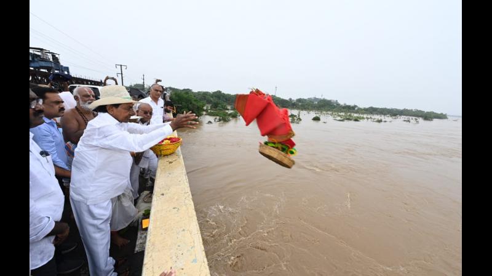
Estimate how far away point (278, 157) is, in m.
1.686
